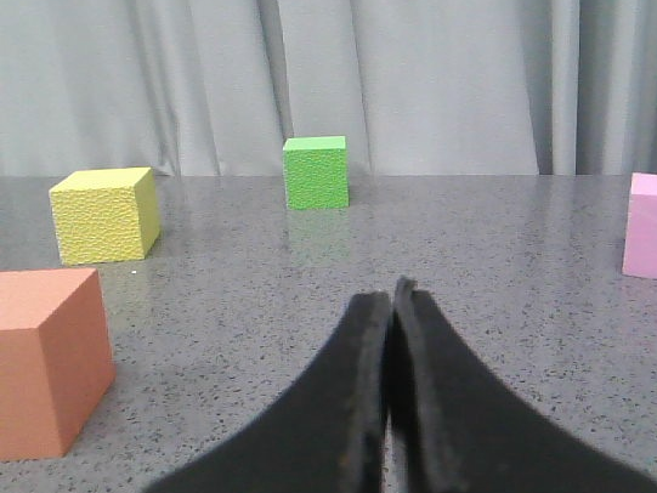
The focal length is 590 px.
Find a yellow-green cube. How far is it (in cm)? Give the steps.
Position in the image: (103, 208)
Opposite edges: (101, 170), (108, 260)
Span in pixels = √((108 − 101)² + (260 − 170)²) = 90 px
Real span ≈ 7.5 cm
Distance = focal length × real span ÷ span in pixels = 590 × 7.5 ÷ 90 = 49.2 cm
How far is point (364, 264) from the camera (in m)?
0.452
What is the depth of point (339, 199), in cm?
58.7
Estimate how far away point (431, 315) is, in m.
0.104
